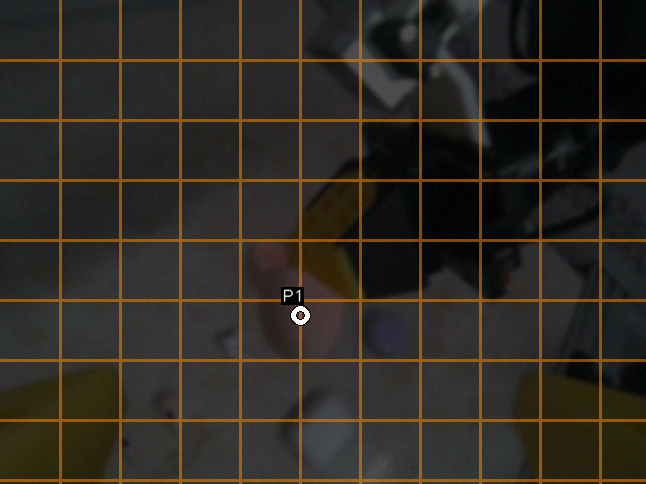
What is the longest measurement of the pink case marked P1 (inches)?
2.0 inches
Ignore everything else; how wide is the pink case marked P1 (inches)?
1.2 inches
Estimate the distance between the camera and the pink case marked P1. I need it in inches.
6.1 inches
